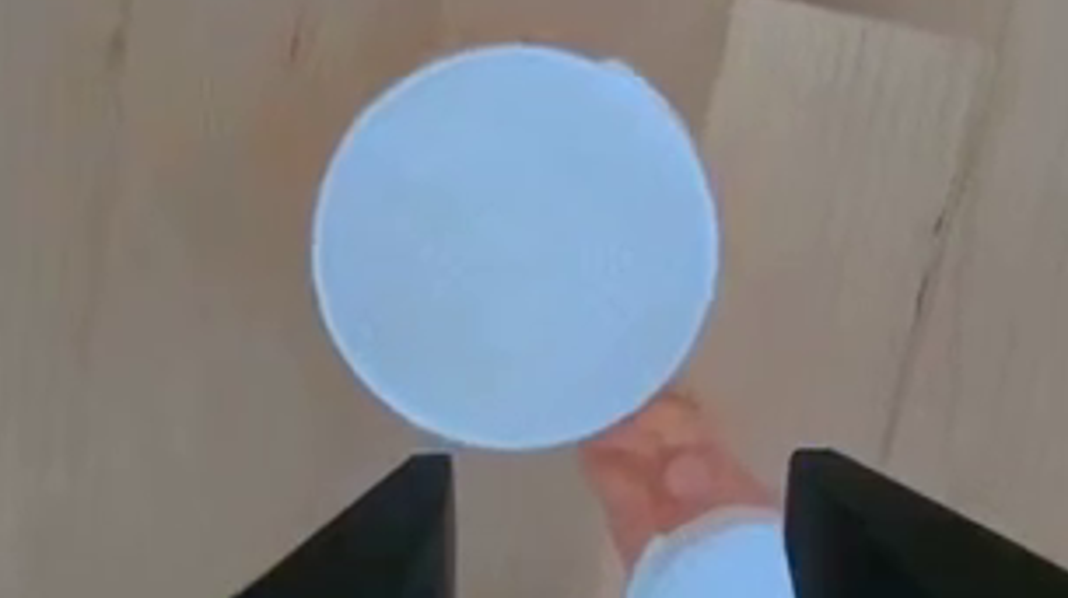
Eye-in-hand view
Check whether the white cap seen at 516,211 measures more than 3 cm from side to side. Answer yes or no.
yes
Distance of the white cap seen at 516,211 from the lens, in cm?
12.1 cm or so.
